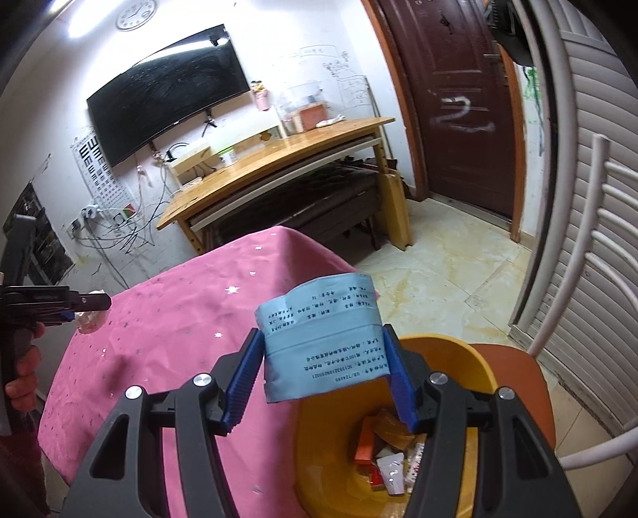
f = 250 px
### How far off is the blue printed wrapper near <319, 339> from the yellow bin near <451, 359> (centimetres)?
23.1

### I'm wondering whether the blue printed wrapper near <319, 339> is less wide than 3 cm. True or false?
False.

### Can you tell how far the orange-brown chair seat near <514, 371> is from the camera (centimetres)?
33.4

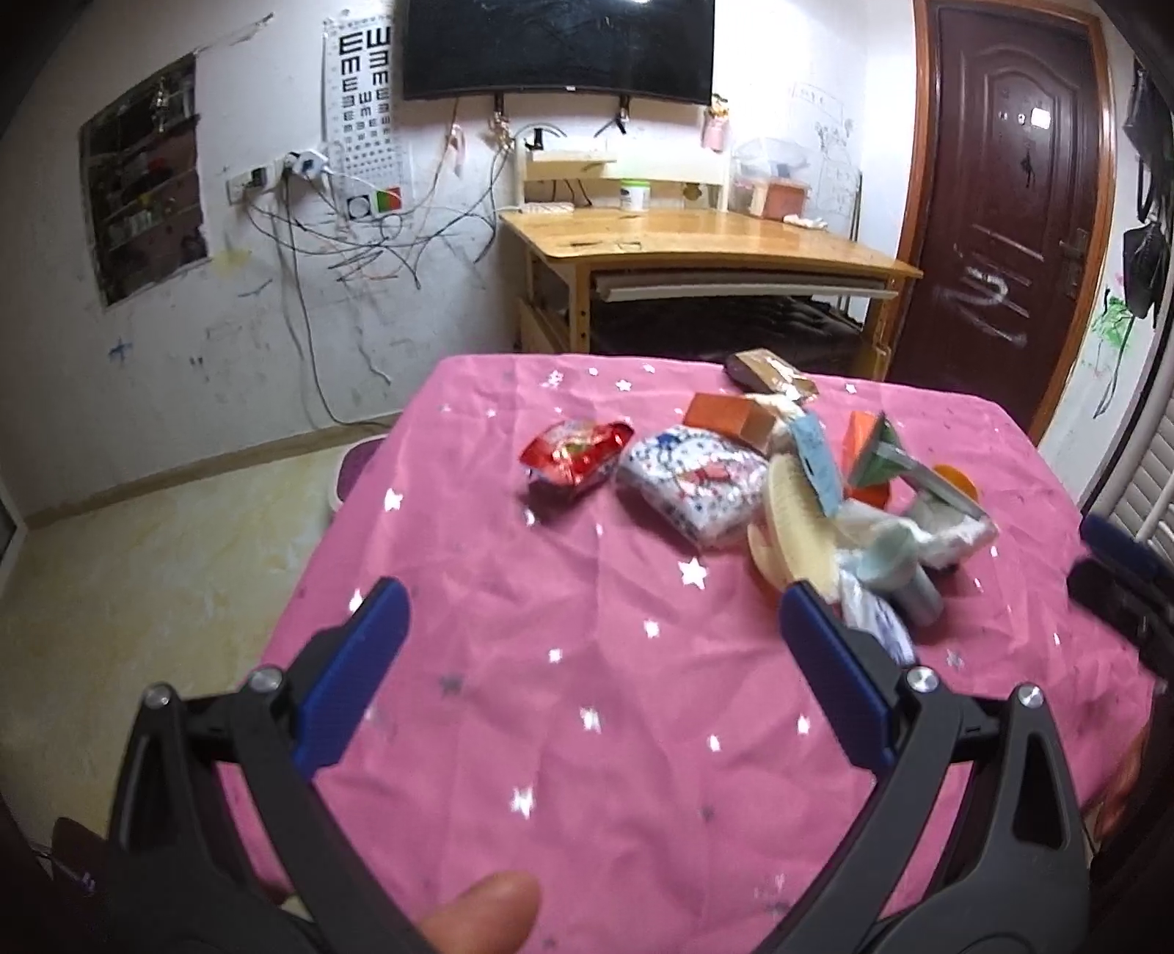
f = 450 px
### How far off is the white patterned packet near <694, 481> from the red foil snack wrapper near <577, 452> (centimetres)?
6.3

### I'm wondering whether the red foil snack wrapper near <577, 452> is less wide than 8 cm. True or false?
True.

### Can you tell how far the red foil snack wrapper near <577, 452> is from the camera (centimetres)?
24.0

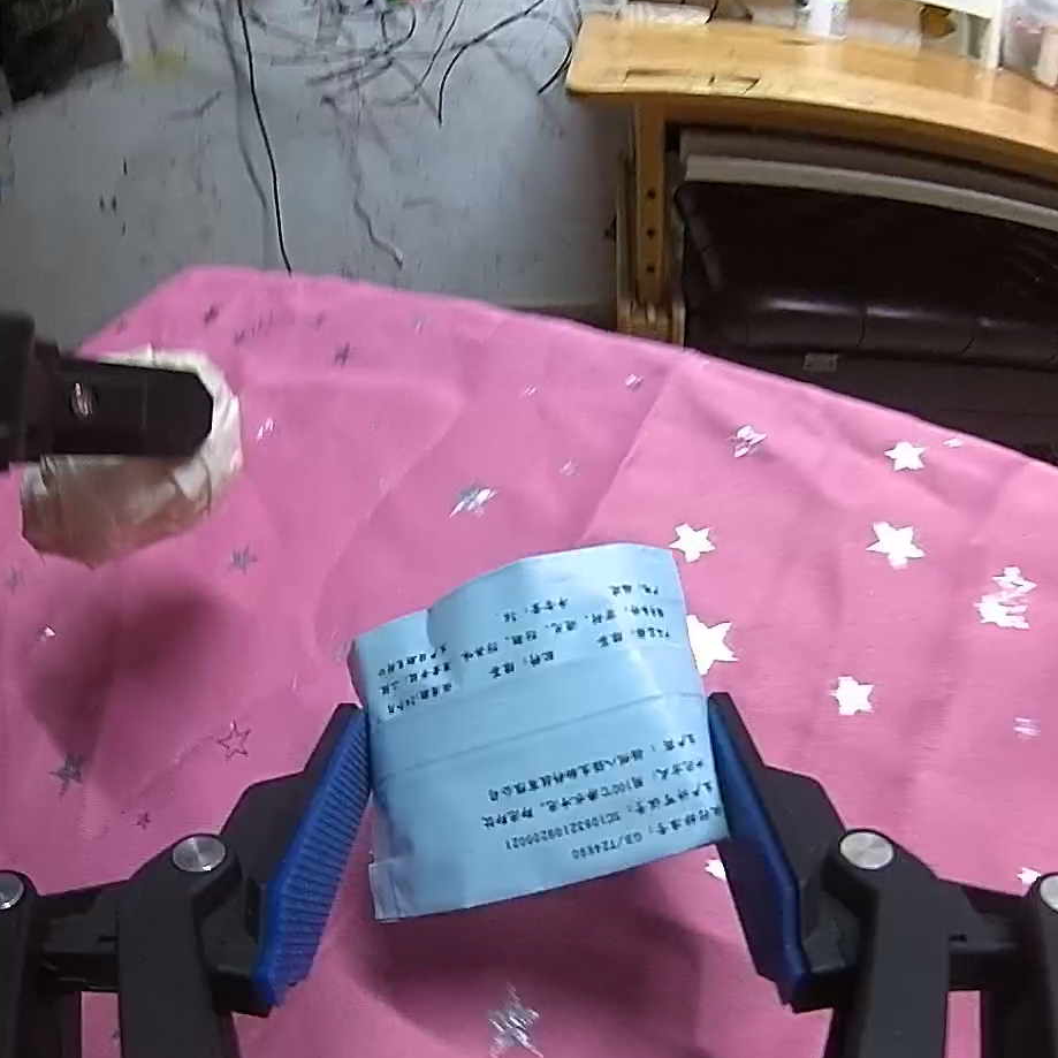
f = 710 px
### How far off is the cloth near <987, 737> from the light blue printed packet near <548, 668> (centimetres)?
11.2

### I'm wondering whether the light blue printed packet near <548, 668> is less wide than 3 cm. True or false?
False.

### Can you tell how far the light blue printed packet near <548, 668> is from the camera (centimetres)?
10.1

